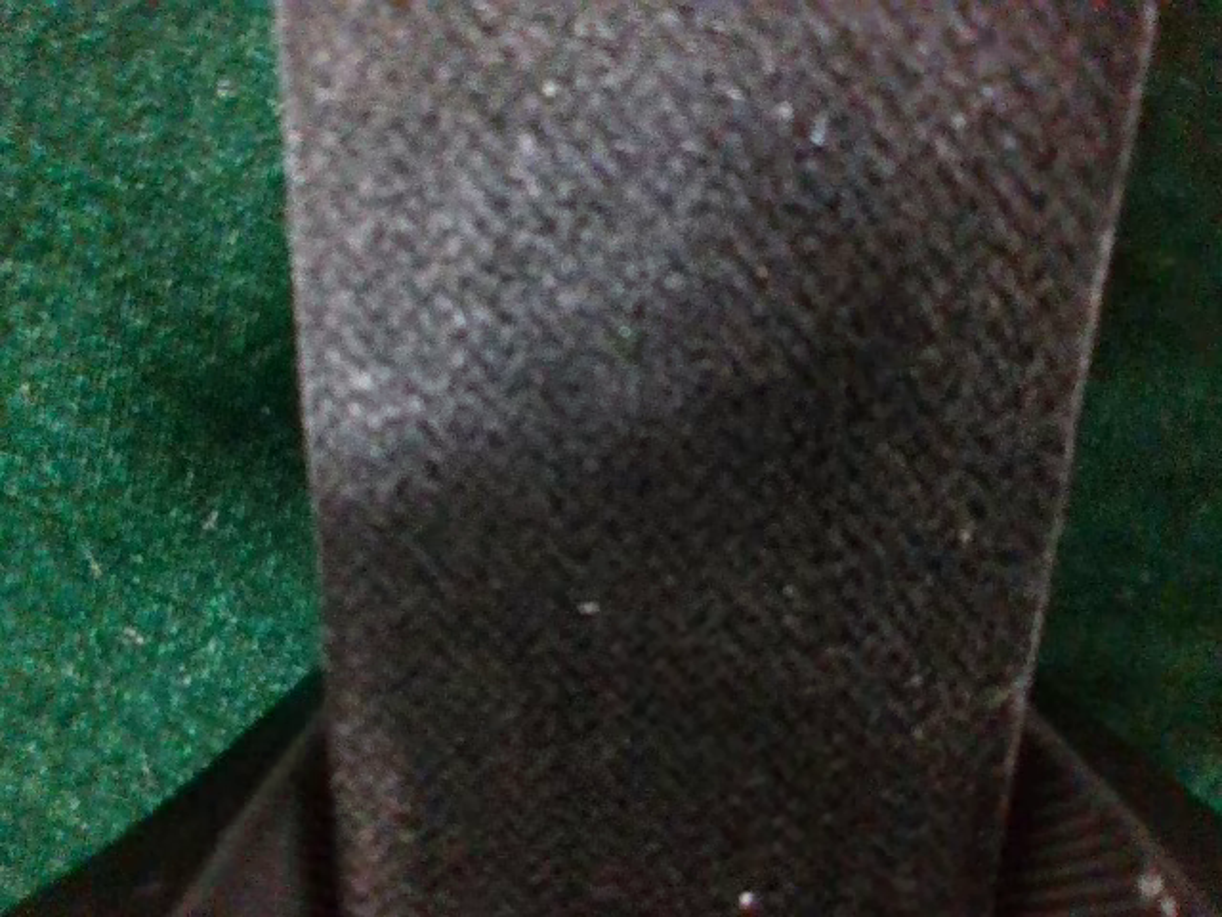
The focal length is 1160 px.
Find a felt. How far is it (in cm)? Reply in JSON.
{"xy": [688, 476], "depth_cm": 8.4}
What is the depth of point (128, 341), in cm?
11.9
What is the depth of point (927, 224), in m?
0.078
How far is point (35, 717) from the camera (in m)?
0.134
